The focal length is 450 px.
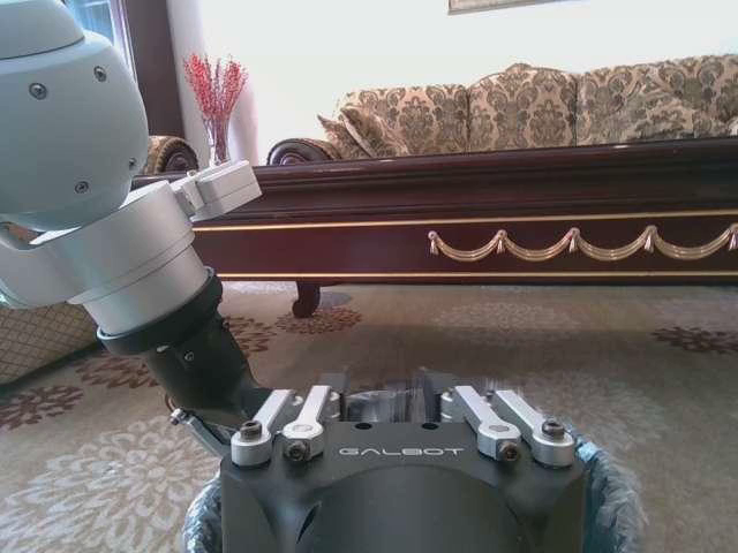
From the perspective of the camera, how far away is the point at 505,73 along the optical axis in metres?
2.37

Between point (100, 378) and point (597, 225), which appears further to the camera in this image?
point (100, 378)

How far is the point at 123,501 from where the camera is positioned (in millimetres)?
717

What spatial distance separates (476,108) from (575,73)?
61.3 cm

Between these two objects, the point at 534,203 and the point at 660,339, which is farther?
the point at 660,339

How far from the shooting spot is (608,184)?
2.207ft

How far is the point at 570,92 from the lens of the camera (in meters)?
2.25

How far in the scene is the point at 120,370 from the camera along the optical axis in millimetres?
1246

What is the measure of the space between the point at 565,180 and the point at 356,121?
1.47m

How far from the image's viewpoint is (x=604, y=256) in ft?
2.32

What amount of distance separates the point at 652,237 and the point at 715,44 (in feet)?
7.71

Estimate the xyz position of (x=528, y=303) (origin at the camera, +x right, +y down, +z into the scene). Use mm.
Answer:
(602, 87, 1645)

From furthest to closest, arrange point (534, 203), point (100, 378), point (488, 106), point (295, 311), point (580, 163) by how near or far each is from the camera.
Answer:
point (488, 106), point (295, 311), point (100, 378), point (534, 203), point (580, 163)

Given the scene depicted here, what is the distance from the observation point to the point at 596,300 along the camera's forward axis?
1.63m

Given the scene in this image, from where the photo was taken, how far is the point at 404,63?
8.679 feet

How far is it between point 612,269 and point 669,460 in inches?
13.21

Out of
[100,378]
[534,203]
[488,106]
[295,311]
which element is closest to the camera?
[534,203]

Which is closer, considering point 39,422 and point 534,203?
point 534,203

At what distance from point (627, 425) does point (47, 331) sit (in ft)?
4.54

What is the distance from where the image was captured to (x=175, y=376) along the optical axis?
0.821 feet

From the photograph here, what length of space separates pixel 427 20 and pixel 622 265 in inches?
93.23

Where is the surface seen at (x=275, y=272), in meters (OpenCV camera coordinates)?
(-0.166, -0.014, 0.850)

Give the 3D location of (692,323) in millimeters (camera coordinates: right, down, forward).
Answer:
(989, 131, 1346)
